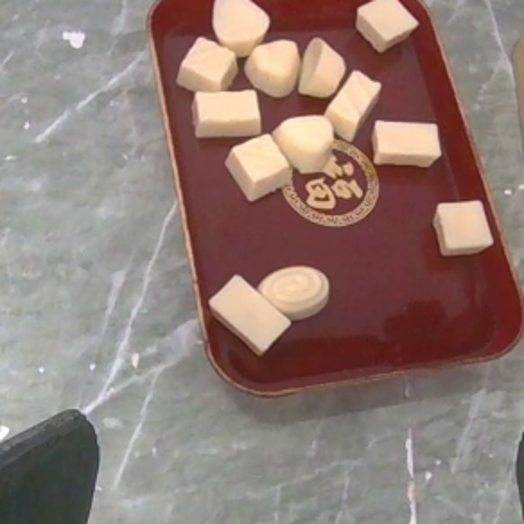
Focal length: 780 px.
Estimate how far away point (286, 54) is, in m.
0.432
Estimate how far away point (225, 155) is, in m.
0.419
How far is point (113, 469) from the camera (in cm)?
35.5
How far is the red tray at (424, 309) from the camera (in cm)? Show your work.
Physical size ≈ 16.7 cm
Edges: (180, 202), (475, 148)
Size in pixels = sqrt((475 - 180)^2 + (202 - 148)^2) = 300 px
Distance = focal length * physical size / size in pixels = 780 * 16.7 / 300 = 43.4 cm
